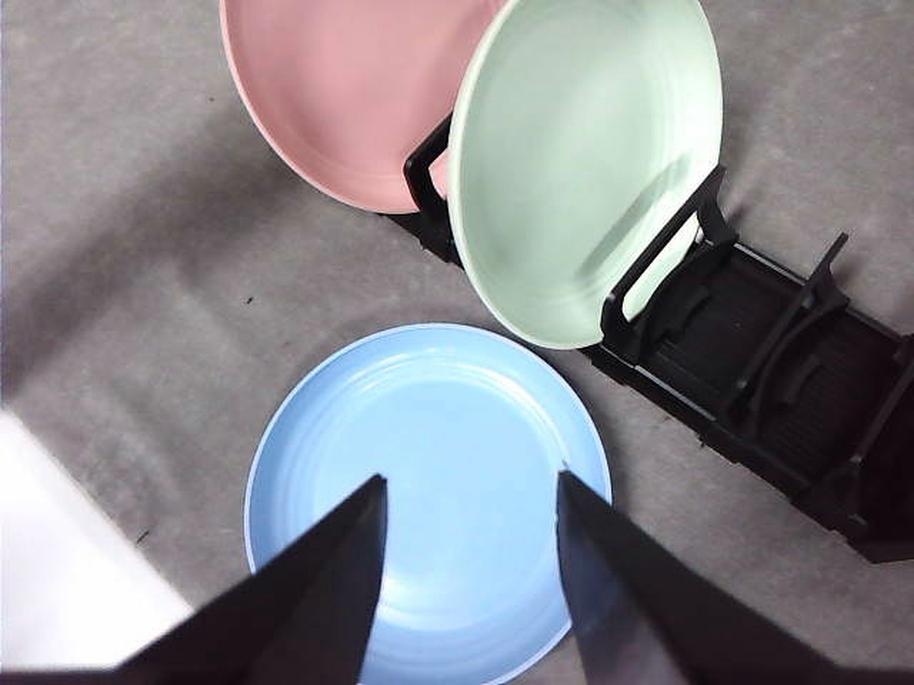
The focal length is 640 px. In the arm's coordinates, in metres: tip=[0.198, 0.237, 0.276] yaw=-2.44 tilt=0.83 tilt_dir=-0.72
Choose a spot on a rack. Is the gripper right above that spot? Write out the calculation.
Rack: at (789, 381)
Going straight down, the gripper lands at: (536, 593)
Error right in the image: about 0.145 m
Error up in the image: about 0.112 m
Image right, in the arm's axes = (cos(yaw), sin(yaw)) = (cos(-2.44), sin(-2.44)) = (-0.764, -0.645)
Image up, in the arm's axes = (-sin(yaw), cos(yaw)) = (0.645, -0.764)
Move = error right * image right + error up * image up = 0.145 * (-0.764, -0.645) + 0.112 * (0.645, -0.764) = (-0.039, -0.179) m
Goal = tip + move = (0.198, 0.237) + (-0.039, -0.179) = (0.159, 0.058) m
Distance to move = sqrt((-0.039)^2 + (-0.179)^2) = 0.183 m
Lined up (within 0.02 m)? 0.183 >= 0.02, so no
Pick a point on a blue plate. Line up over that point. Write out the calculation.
Blue plate: at (446, 410)
Going straight down, the gripper lands at: (536, 593)
Error right in the image: about -0.051 m
Error up in the image: about 0.103 m
Image right, in the arm's axes = (cos(yaw), sin(yaw)) = (cos(-2.44), sin(-2.44)) = (-0.764, -0.645)
Image up, in the arm's axes = (-sin(yaw), cos(yaw)) = (0.645, -0.764)
Move = error right * image right + error up * image up = -0.051 * (-0.764, -0.645) + 0.103 * (0.645, -0.764) = (0.105, -0.046) m
Goal = tip + move = (0.198, 0.237) + (0.105, -0.046) = (0.303, 0.191) m
Distance to move = sqrt(0.105^2 + (-0.046)^2) = 0.115 m
Lined up to begin with (within 0.02 m)? 0.115 >= 0.02, so no
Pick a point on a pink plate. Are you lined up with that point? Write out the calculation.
Pink plate: at (344, 82)
Going straight down, the gripper lands at: (536, 593)
Error right in the image: about -0.101 m
Error up in the image: about 0.282 m
Image right, in the arm's axes = (cos(yaw), sin(yaw)) = (cos(-2.44), sin(-2.44)) = (-0.764, -0.645)
Image up, in the arm's axes = (-sin(yaw), cos(yaw)) = (0.645, -0.764)
Move = error right * image right + error up * image up = -0.101 * (-0.764, -0.645) + 0.282 * (0.645, -0.764) = (0.259, -0.150) m
Goal = tip + move = (0.198, 0.237) + (0.259, -0.150) = (0.457, 0.087) m
Distance to move = sqrt(0.259^2 + (-0.150)^2) = 0.299 m
Lined up (within 0.02 m)? 0.299 >= 0.02, so no
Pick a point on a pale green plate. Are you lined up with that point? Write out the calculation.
Pale green plate: at (589, 114)
Going straight down, the gripper lands at: (536, 593)
Error right in the image: about 0.041 m
Error up in the image: about 0.234 m
Image right, in the arm's axes = (cos(yaw), sin(yaw)) = (cos(-2.44), sin(-2.44)) = (-0.764, -0.645)
Image up, in the arm's axes = (-sin(yaw), cos(yaw)) = (0.645, -0.764)
Move = error right * image right + error up * image up = 0.041 * (-0.764, -0.645) + 0.234 * (0.645, -0.764) = (0.120, -0.205) m
Goal = tip + move = (0.198, 0.237) + (0.120, -0.205) = (0.318, 0.032) m
Distance to move = sqrt(0.120^2 + (-0.205)^2) = 0.238 m
Lined up (within 0.02 m)? 0.238 >= 0.02, so no
